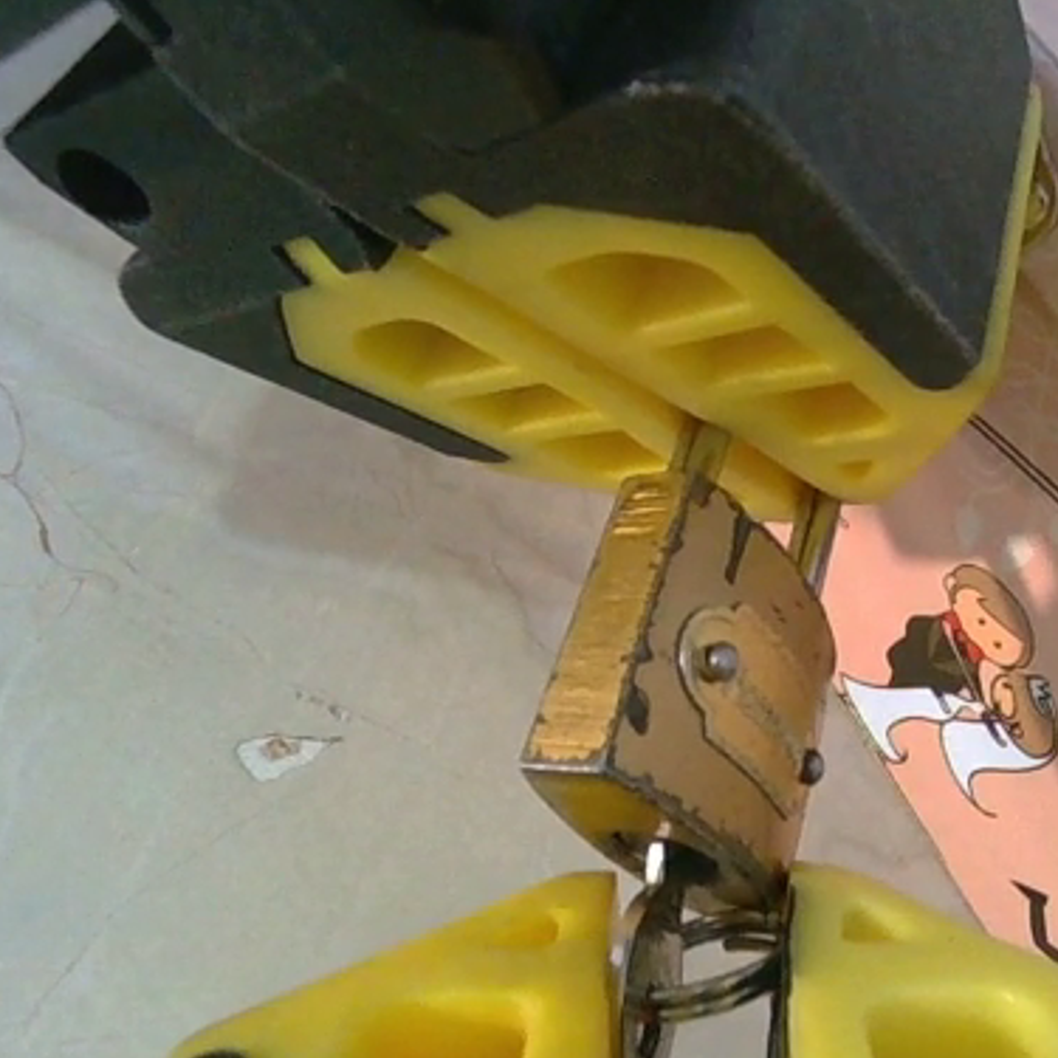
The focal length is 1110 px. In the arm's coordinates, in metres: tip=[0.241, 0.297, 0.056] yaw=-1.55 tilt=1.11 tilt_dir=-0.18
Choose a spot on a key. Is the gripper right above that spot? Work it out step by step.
Key: pixel (650, 986)
Where the gripper would land: (695, 932)
Gap right in the picture ≈ -0.008 m
Gap up in the picture ≈ -0.007 m
Picture right, in the arm's axes = (cos(yaw), sin(yaw)) = (cos(-1.55), sin(-1.55)) = (0.021, -1.000)
Picture up, in the arm's axes = (-sin(yaw), cos(yaw)) = (1.000, 0.021)
Move = gap right · picture right + gap up · picture up = -0.008 · (0.021, -1.000) + (-0.007) · (1.000, 0.021) = (-0.007, 0.008) m
Target = tip + move = (0.241, 0.297) + (-0.007, 0.008) = (0.234, 0.305) m
Length of the move = √((-0.007)² + 0.008²) = 0.011 m
Lined up (within 0.02 m)? 0.011 < 0.02, so yes
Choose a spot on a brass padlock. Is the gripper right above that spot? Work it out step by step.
Brass padlock: pixel (686, 684)
Where the gripper would land: (695, 932)
Gap right in the picture ≈ -0.009 m
Gap up in the picture ≈ 0.012 m
Picture right, in the arm's axes = (cos(yaw), sin(yaw)) = (cos(-1.55), sin(-1.55)) = (0.021, -1.000)
Picture up, in the arm's axes = (-sin(yaw), cos(yaw)) = (1.000, 0.021)
Move = gap right · picture right + gap up · picture up = -0.009 · (0.021, -1.000) + 0.012 · (1.000, 0.021) = (0.012, 0.009) m
Target = tip + move = (0.241, 0.297) + (0.012, 0.009) = (0.253, 0.306) m
Length of the move = √(0.012² + 0.009²) = 0.015 m
Lined up (within 0.02 m)? 0.015 < 0.02, so yes
